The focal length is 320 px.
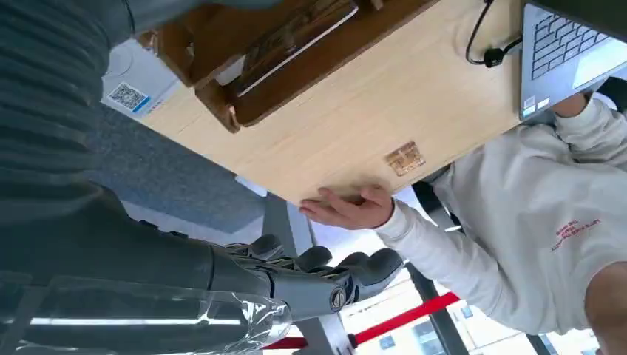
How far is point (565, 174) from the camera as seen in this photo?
75.9 centimetres

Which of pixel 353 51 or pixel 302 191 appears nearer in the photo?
pixel 353 51

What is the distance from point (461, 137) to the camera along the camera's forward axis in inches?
21.19

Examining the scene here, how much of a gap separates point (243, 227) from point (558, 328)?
5.617 feet

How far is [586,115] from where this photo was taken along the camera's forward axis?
28.78 inches

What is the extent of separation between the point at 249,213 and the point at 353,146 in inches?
62.75

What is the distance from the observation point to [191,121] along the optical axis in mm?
346

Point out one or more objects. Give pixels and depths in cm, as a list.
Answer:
- card (292, 41): 13.1 cm

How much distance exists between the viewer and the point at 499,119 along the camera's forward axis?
0.53 meters

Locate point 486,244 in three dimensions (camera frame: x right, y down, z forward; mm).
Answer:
(433, 162, 797)

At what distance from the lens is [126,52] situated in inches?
9.39

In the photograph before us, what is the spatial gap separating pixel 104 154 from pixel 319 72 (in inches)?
56.31

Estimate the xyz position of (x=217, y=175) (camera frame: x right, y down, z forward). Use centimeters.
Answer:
(-48.6, -2.1, 160.4)

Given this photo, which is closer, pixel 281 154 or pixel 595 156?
pixel 281 154

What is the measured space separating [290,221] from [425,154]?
92.6 centimetres

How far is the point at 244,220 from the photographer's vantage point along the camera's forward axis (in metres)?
2.03

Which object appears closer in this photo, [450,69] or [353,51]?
[353,51]

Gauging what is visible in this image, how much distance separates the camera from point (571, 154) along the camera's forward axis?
0.84 metres
